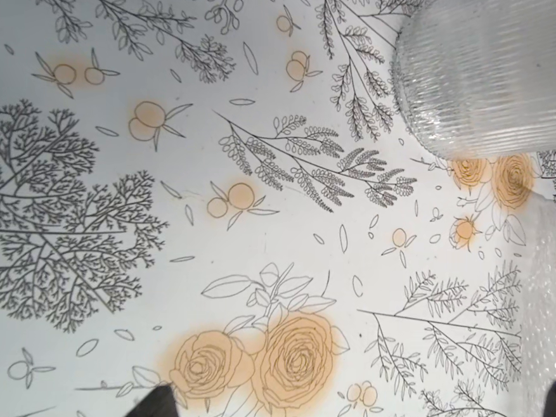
Query: Find the distance between pixel column 152, row 374 and the camera. [metres] Just the number.
Result: 0.186
Query: For my depth test, please say which of pixel column 39, row 321 and pixel column 282, row 369 is the farther object.
Result: pixel column 282, row 369
Query: depth from camera for pixel column 292, row 87
[metres] Just the number.
Result: 0.196
Query: Could you work out the distance between pixel column 292, row 87 and pixel column 152, row 374, in metres? Just the number.
Result: 0.126
Query: Pixel column 258, row 126 to pixel column 535, row 304, how far, in metres? Just the number.
Result: 0.216
